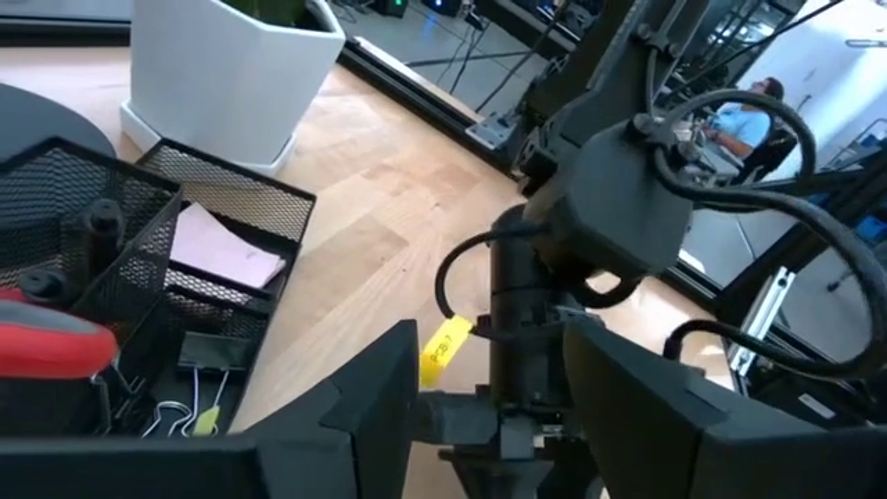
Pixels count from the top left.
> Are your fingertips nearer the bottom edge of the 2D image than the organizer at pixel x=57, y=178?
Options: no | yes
yes
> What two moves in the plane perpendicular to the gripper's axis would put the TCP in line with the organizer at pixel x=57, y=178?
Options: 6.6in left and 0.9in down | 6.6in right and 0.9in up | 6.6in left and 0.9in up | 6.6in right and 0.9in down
6.6in left and 0.9in up
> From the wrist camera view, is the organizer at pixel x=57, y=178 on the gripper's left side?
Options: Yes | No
Yes
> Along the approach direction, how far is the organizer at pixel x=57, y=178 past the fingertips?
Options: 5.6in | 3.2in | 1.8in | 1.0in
3.2in
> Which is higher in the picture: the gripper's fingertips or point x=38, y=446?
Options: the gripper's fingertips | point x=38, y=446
the gripper's fingertips
